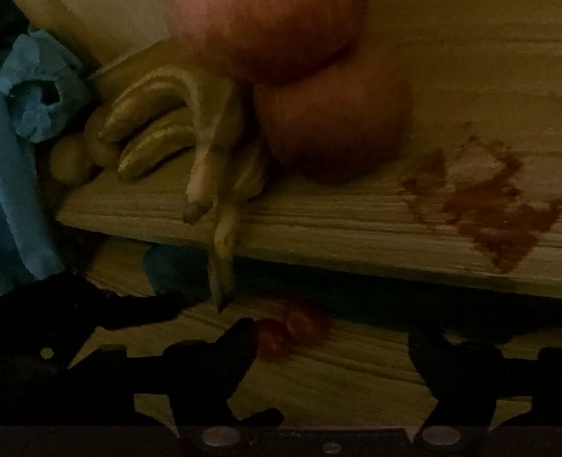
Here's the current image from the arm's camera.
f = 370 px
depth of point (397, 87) 131 mm
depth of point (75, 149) 294 mm
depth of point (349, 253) 144 mm
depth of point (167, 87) 189 mm
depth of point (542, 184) 113 mm
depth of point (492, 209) 120 mm
